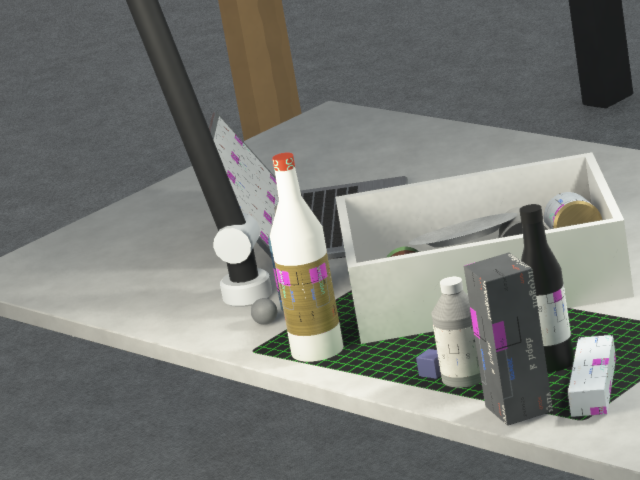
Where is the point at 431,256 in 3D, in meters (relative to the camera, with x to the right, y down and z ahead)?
(0.159, 0.024, 3.741)

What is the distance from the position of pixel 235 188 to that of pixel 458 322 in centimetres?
71.6

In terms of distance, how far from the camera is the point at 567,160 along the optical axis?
4.006 metres

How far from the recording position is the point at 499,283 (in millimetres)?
3386

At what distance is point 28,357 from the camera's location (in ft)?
18.757

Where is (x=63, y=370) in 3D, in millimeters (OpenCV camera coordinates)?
(-550, 280, 5618)

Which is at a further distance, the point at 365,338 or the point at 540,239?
the point at 365,338

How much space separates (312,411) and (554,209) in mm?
1414

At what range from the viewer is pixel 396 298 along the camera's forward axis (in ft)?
12.340

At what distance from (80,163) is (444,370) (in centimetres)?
341.5

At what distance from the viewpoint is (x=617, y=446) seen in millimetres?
3347

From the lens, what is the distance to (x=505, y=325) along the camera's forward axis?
11.180 ft

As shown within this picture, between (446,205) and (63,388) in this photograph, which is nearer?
(446,205)

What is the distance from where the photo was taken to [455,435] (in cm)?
349.6

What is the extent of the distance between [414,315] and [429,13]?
3.953m

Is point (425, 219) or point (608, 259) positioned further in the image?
point (425, 219)

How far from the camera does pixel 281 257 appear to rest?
12.155ft
